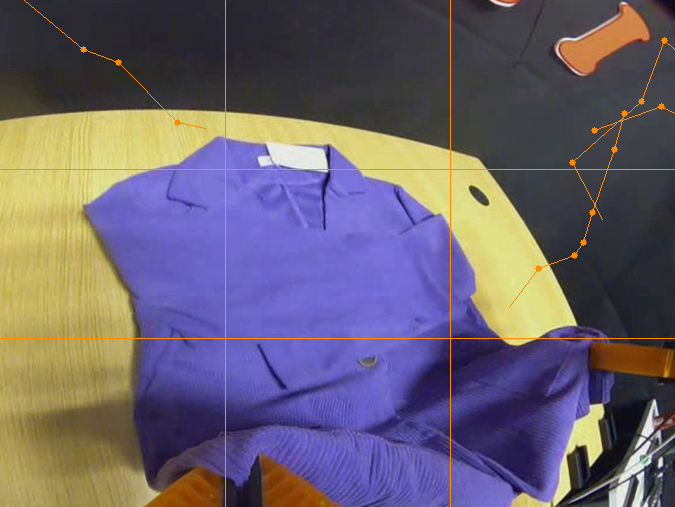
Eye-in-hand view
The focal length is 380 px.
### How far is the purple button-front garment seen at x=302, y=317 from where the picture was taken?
about 14.3 inches

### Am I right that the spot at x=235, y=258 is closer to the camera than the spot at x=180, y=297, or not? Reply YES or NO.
NO

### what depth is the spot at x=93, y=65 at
about 13.6 inches

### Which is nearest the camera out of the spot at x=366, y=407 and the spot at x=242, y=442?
the spot at x=242, y=442

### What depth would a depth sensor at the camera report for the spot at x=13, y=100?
about 12.9 inches

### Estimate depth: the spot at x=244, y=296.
about 13.7 inches

